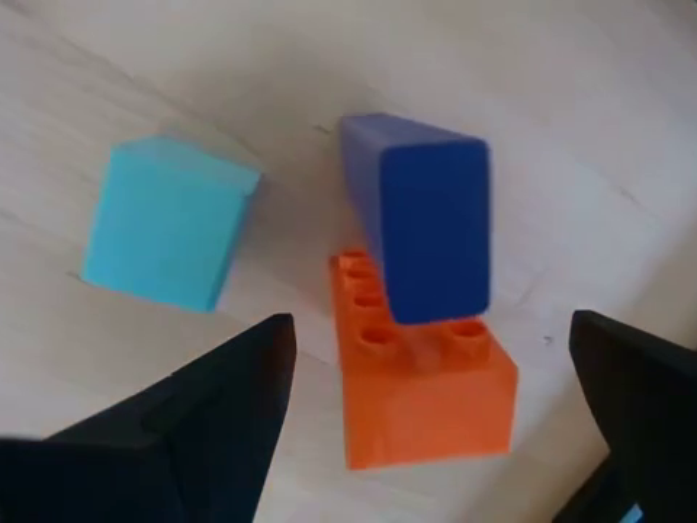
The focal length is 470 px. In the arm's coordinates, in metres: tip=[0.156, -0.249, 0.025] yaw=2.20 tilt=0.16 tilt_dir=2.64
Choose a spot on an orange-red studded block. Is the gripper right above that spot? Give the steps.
Orange-red studded block: pixel (418, 365)
Where the gripper would land: (432, 337)
Gap right in the image ≈ -0.009 m
Gap up in the image ≈ 0.008 m, ignoring height (the point only appears below the landing spot because of the viewpoint)
Image right, in the arm's axes = (cos(yaw), sin(yaw)) = (cos(2.20), sin(2.20)) = (-0.589, 0.808)
Image up, in the arm's axes = (-sin(yaw), cos(yaw)) = (-0.808, -0.589)
Move = gap right × image right + gap up × image up = -0.009 × (-0.589, 0.808) + 0.008 × (-0.808, -0.589) = (-0.001, -0.012) m
Goal = tip + move = (0.156, -0.249) + (-0.001, -0.012) = (0.155, -0.261) m
Length of the move = √((-0.001)² + (-0.012)²) = 0.012 m
Lined up (within 0.02 m)? 0.012 < 0.02, so yes
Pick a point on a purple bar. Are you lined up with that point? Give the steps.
Purple bar: pixel (418, 217)
Where the gripper would land: (432, 337)
Gap right in the image ≈ -0.012 m
Gap up in the image ≈ 0.037 m
Image right, in the arm's axes = (cos(yaw), sin(yaw)) = (cos(2.20), sin(2.20)) = (-0.589, 0.808)
Image up, in the arm's axes = (-sin(yaw), cos(yaw)) = (-0.808, -0.589)
Move = gap right × image right + gap up × image up = -0.012 × (-0.589, 0.808) + 0.037 × (-0.808, -0.589) = (-0.023, -0.031) m
Goal = tip + move = (0.156, -0.249) + (-0.023, -0.031) = (0.133, -0.280) m
Length of the move = √((-0.023)² + (-0.031)²) = 0.039 m
Lined up (within 0.02 m)? 0.039 ≥ 0.02, so no
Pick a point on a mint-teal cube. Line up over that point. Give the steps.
Mint-teal cube: pixel (164, 221)
Where the gripper would land: (432, 337)
Gap right in the image ≈ -0.055 m
Gap up in the image ≈ 0.029 m
Image right, in the arm's axes = (cos(yaw), sin(yaw)) = (cos(2.20), sin(2.20)) = (-0.589, 0.808)
Image up, in the arm's axes = (-sin(yaw), cos(yaw)) = (-0.808, -0.589)
Move = gap right × image right + gap up × image up = -0.055 × (-0.589, 0.808) + 0.029 × (-0.808, -0.589) = (0.009, -0.062) m
Goal = tip + move = (0.156, -0.249) + (0.009, -0.062) = (0.165, -0.311) m
Length of the move = √(0.009² + (-0.062)²) = 0.063 m
Lined up already (within 0.02 m)? 0.063 ≥ 0.02, so no
